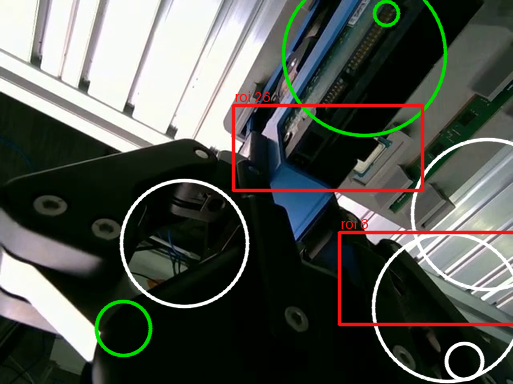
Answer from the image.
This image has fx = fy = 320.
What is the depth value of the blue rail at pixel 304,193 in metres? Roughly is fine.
0.12
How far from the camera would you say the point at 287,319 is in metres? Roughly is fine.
0.06
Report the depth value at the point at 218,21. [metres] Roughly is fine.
0.23
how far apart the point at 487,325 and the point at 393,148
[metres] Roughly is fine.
0.28
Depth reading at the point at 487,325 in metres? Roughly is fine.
0.37
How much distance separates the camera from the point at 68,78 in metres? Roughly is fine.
0.26
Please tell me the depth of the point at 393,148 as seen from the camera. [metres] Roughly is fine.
0.25
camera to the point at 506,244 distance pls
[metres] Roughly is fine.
0.31
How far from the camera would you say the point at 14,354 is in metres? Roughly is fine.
1.92
